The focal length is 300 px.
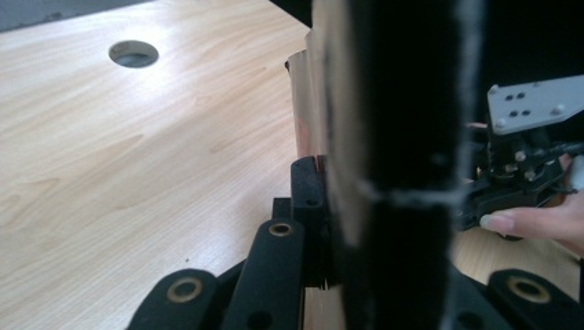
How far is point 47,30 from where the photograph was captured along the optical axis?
1.046ft

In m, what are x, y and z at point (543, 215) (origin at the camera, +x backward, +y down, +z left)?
(-0.217, 0.037, -0.183)

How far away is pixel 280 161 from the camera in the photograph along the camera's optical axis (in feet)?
0.977

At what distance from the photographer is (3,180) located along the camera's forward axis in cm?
21.9

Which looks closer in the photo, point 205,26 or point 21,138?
point 21,138

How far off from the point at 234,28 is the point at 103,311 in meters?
0.365

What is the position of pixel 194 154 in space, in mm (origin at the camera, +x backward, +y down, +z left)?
(-277, -10, 90)

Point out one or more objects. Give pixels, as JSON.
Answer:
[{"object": "magazine", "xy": [405, 171]}]

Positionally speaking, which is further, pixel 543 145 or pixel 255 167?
pixel 255 167

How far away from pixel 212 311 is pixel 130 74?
1.065 feet

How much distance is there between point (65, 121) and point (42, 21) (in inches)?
6.03

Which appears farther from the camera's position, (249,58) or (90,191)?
(249,58)

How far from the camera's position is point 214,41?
0.384 meters

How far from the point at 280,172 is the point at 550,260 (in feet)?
0.982

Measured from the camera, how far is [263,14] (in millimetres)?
455

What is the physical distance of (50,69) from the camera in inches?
11.42

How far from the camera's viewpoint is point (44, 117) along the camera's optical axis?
0.847 ft

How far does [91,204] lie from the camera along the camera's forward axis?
22.6 cm
